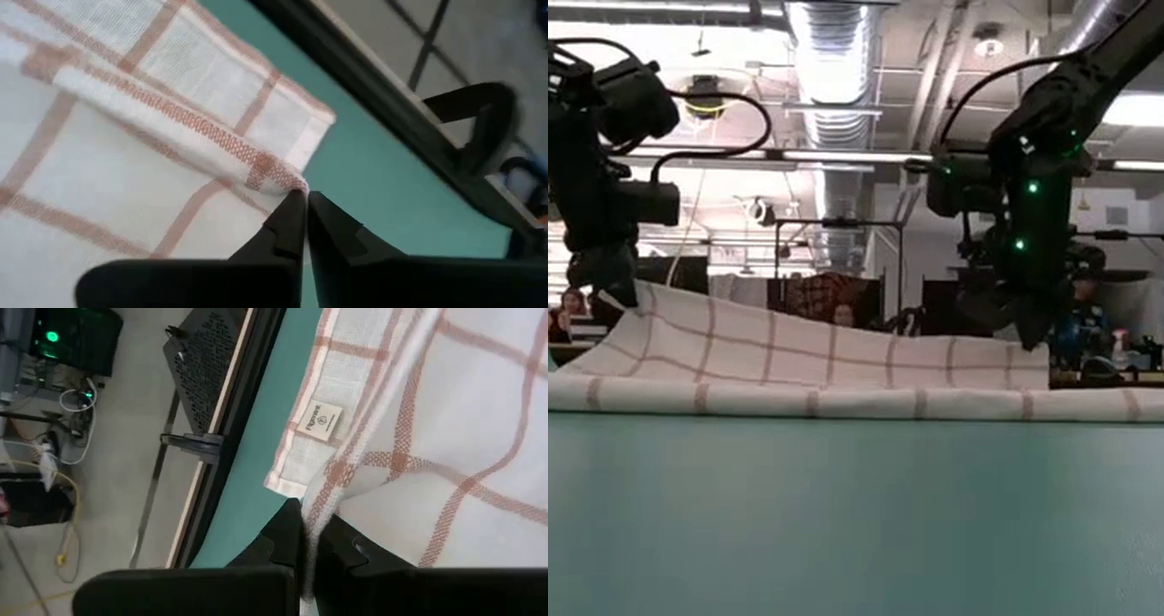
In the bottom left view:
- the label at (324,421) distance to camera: 207 mm.
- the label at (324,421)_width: 27 mm.
